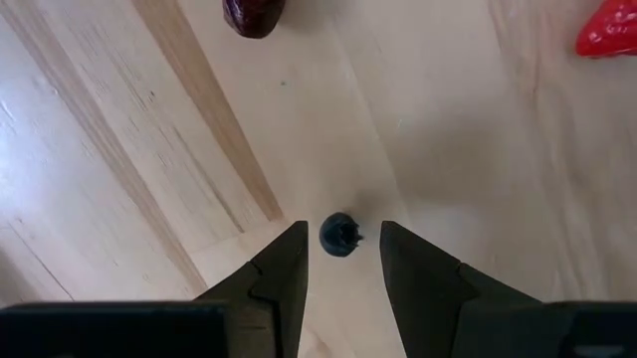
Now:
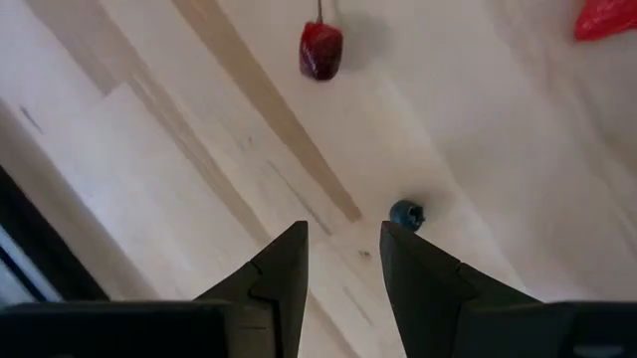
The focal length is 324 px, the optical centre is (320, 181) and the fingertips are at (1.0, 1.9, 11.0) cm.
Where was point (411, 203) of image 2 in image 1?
[347, 217]
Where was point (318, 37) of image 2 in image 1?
out of view
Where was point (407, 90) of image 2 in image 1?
[363, 69]
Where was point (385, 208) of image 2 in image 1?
[310, 209]
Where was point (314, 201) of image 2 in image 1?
[227, 189]
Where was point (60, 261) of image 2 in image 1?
out of view
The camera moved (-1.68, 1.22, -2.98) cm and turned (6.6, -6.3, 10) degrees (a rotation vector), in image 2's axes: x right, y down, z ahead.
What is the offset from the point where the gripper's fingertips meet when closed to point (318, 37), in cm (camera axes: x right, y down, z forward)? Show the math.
Match in image 1: out of view, so can't triangulate
Depth: about 12.4 cm
Right of the camera = (x - centre x) * depth / focal length = (318 - 320) * 12.4 / 324 = -0.1 cm
Down from the camera = (y - centre y) * depth / focal length = (37 - 181) * 12.4 / 324 = -5.5 cm
Offset = (right, down, depth) - fingertips = (-0.1, -5.5, 12.4) - (1.0, 1.9, 11.0) = (-1.1, -7.4, 1.4) cm
Between the fingers? no
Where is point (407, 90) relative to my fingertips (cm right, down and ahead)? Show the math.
Match in image 1: (363, 69)
Lens distortion: small
With the camera's turn undone = (363, 69) rotated by (-6.6, 6.3, -10) degrees = (381, 99)
Shift in x = 381 - 407 = -26 px
Pixels from centre = 381 - 320 = 61 px
Depth = (focal length * move right - pixels from centre * move ahead) / shift = (324 * (-1.68) - 61 * (-2.98)) / (-26) = (-544.32 - (-181.78)) / (-26) = -362.54 / (-26) = 13.9 cm
Right of the camera = (x - centre x) * depth / focal length = (407 - 320) * 13.9 / 324 = 3.7 cm
Down from the camera = (y - centre y) * depth / focal length = (90 - 181) * 13.9 / 324 = -3.9 cm
Offset = (right, down, depth) - fingertips = (3.7, -3.9, 13.9) - (1.0, 1.9, 11.0) = (2.7, -5.8, 2.9) cm
Between the fingers? no
